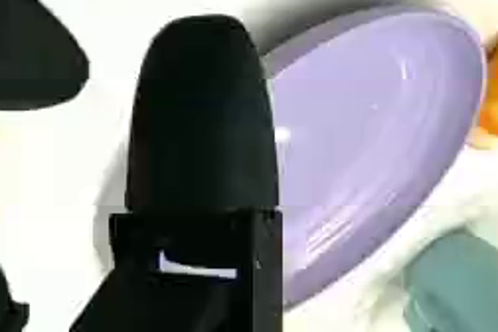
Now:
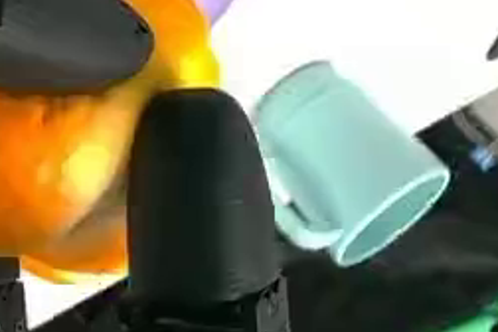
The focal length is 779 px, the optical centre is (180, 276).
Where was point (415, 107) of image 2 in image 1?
out of view
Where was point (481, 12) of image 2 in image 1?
out of view
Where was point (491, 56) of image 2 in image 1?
out of view
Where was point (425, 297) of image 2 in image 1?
out of view
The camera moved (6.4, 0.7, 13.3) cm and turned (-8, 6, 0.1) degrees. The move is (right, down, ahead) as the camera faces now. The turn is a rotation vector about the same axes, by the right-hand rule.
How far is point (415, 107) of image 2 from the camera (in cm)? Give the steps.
Match in image 1: out of view, so can't triangulate
Depth by eye: about 58.9 cm
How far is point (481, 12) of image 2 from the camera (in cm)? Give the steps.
Match in image 1: out of view, so can't triangulate
Depth by eye: about 51.3 cm
